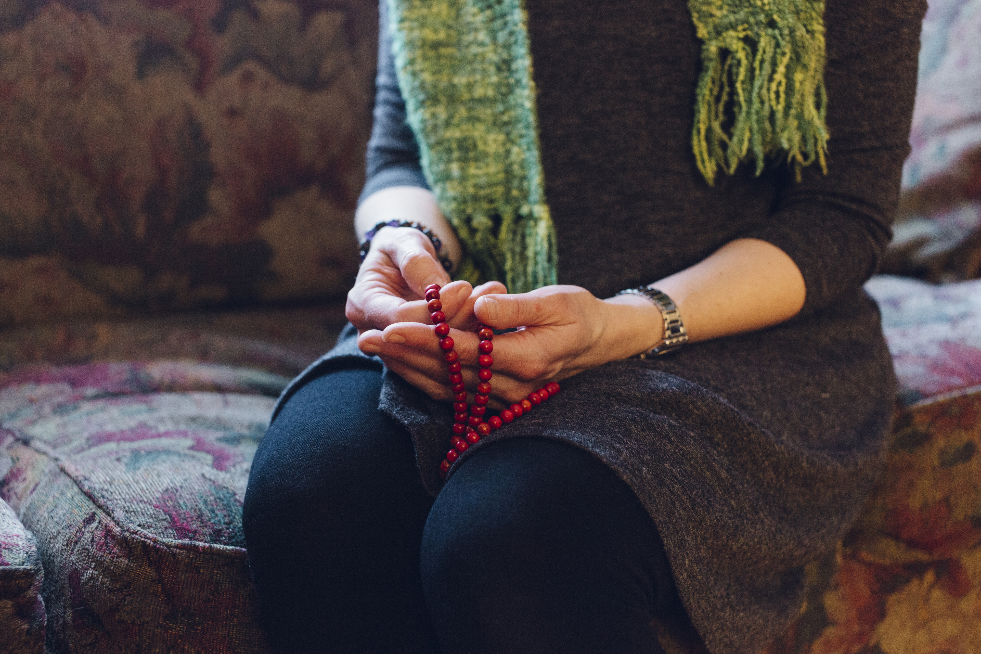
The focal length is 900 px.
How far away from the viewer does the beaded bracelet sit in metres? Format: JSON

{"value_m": 0.690}

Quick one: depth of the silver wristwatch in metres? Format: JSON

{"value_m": 0.621}

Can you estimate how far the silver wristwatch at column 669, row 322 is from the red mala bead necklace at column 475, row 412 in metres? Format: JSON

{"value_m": 0.153}

